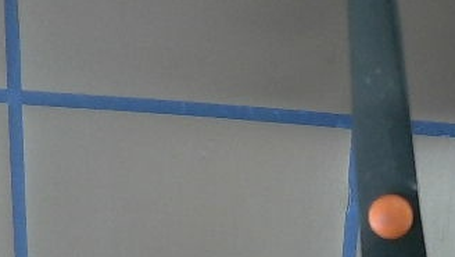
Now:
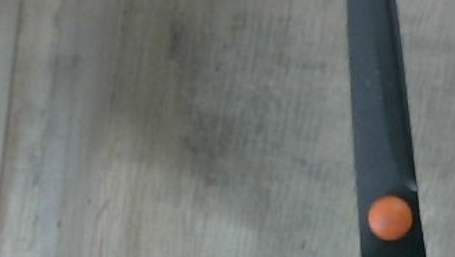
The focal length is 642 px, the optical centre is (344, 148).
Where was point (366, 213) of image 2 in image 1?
moved
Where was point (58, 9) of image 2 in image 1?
out of view
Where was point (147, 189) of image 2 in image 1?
out of view
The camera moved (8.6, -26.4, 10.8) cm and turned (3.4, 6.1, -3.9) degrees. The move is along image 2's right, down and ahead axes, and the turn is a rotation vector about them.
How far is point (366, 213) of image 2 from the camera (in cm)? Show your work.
In image 1: it moved, so can't triangulate
Depth by eye ≈ 13.7 cm
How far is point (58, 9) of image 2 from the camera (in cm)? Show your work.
In image 1: out of view, so can't triangulate
Depth by eye ≈ 14.9 cm
